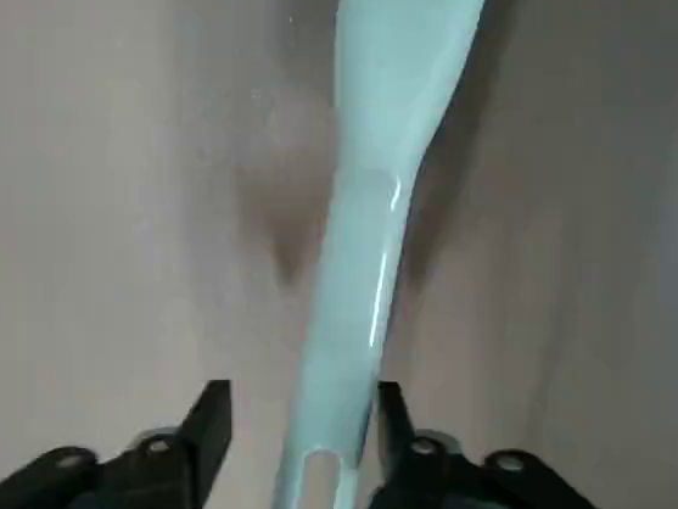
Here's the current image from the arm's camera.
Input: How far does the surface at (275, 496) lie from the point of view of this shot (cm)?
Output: Somewhere near 14.3 centimeters.
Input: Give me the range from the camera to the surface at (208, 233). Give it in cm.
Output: About 19.2 centimeters from the camera.
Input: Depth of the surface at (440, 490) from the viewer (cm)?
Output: Approximately 9.0 centimeters.
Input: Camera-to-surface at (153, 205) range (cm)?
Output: I'd say 18.9 centimeters.
